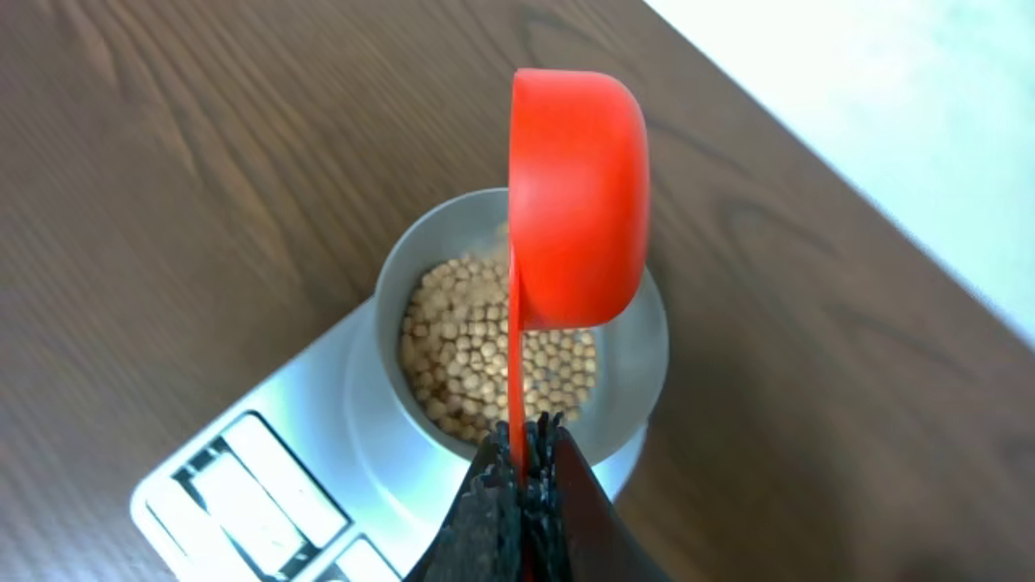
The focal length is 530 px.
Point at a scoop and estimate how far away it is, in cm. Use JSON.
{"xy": [579, 167], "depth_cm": 9.8}
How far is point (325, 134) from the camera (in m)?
0.316
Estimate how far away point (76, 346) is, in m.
0.245
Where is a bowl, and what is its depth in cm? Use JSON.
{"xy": [455, 231], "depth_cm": 23.3}
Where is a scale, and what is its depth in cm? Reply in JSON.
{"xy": [303, 493], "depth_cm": 22.5}
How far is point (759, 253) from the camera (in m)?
0.355
